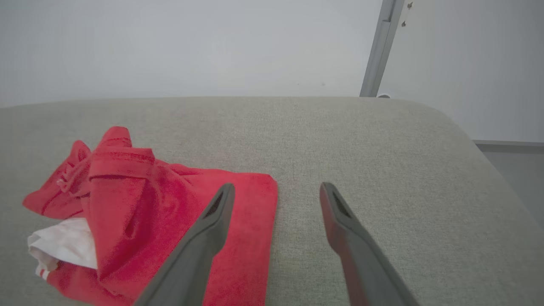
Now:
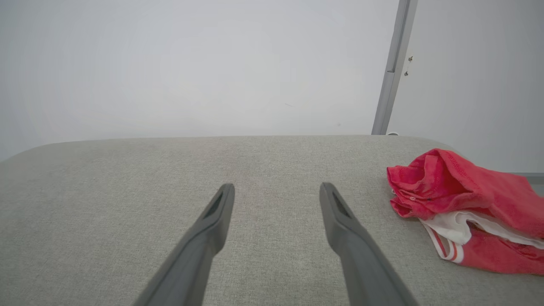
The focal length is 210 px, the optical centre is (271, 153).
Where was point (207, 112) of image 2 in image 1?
[175, 68]
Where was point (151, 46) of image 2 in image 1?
out of view
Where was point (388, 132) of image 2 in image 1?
[379, 94]
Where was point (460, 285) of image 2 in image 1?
[423, 278]
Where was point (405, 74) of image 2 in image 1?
[403, 24]
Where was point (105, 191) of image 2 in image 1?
[46, 162]
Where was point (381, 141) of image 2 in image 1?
[365, 105]
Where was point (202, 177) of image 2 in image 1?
[153, 147]
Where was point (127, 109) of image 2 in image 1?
[86, 65]
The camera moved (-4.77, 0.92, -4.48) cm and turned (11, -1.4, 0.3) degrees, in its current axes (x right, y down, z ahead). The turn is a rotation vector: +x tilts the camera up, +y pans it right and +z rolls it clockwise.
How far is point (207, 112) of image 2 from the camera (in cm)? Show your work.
In image 1: (175, 68)
Lens distortion: small
Without the rotation = (175, 68) rotated by (-11, 1.4, -0.3) degrees = (186, 113)
Shift in x = 186 - 207 = -21 px
Pixels from centre = 186 - 271 = -85 px
Depth = (focal length * move right - pixels from centre * move ahead) / shift = (210 * (-4.77) - (-85) * (-4.48)) / (-21) = (-1001.7 - 380.8) / (-21) = -1382.5 / (-21) = 65.8 cm
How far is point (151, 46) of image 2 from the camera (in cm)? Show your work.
In image 1: out of view, so can't triangulate
Depth: about 55.1 cm
